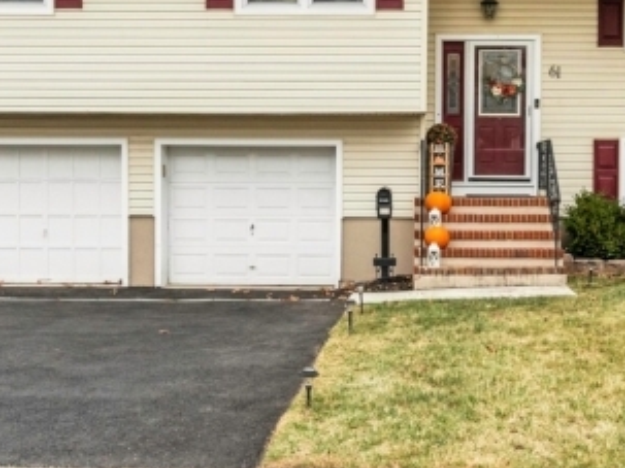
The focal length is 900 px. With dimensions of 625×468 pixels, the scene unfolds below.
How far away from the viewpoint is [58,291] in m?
11.8

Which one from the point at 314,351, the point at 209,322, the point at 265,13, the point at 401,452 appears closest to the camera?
the point at 401,452

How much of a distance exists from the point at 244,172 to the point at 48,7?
10.4 ft

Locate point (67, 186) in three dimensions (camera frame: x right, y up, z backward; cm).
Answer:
(-323, 65, -1246)

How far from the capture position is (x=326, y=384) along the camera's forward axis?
6231mm

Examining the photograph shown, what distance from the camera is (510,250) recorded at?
10.8 m

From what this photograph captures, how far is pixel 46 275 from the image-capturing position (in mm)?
12579

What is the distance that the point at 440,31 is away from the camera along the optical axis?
1198 centimetres

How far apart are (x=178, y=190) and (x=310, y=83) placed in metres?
2.41

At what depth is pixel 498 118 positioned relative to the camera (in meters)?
12.0

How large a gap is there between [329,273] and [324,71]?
8.78 feet

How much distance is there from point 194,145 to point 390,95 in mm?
2738

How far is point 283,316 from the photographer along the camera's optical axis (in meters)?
9.47

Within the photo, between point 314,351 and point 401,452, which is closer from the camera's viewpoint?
point 401,452

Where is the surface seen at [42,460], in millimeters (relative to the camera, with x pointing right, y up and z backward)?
(-1380, -1169, -4927)

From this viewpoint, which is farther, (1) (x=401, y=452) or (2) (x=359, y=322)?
(2) (x=359, y=322)

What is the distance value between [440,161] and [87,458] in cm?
731

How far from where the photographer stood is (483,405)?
218 inches

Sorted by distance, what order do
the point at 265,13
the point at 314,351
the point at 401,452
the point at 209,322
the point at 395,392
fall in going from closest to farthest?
the point at 401,452 < the point at 395,392 < the point at 314,351 < the point at 209,322 < the point at 265,13

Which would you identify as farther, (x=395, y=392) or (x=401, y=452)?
(x=395, y=392)

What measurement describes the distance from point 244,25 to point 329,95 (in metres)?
1.37

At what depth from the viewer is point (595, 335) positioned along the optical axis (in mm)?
7369

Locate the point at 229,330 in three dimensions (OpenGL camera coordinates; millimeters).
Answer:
(-750, -902, -8671)
